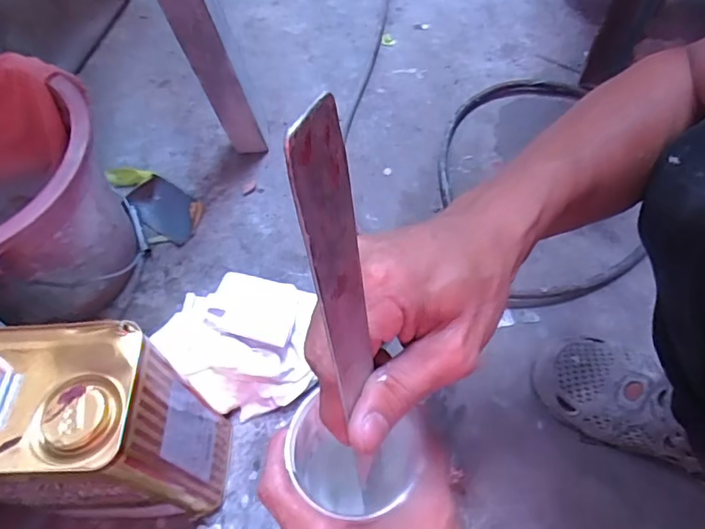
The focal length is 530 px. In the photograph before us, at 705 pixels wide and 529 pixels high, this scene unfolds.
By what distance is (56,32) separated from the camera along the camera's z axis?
3.028 feet

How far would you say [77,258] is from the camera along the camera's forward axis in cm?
61.1

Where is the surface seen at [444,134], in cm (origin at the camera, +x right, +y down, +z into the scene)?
(14.4, -20.2, 81.9)

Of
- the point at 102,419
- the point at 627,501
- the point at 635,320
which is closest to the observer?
the point at 102,419

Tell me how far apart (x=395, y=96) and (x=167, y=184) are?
0.390 m

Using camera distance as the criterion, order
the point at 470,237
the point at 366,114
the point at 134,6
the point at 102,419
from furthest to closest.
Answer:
the point at 134,6 → the point at 366,114 → the point at 102,419 → the point at 470,237

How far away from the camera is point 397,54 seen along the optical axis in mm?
943

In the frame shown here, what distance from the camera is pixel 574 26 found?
95.2 cm

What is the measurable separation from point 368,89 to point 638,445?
664 millimetres

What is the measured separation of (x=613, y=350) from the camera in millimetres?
585

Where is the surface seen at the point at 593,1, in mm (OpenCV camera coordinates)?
(450, -490, 972)

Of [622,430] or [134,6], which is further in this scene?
[134,6]

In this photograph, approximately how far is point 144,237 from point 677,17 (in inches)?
37.84

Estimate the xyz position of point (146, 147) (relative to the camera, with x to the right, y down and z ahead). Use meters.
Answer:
(-0.332, -0.189, 0.868)

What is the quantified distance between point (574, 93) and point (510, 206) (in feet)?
2.323

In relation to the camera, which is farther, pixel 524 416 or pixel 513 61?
pixel 513 61

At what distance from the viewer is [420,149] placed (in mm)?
809

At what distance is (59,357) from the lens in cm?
39.3

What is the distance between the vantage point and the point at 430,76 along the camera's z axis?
0.900 m

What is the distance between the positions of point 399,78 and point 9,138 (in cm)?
58.5

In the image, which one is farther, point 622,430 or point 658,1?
point 658,1

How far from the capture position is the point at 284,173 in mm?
848

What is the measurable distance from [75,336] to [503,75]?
778 millimetres
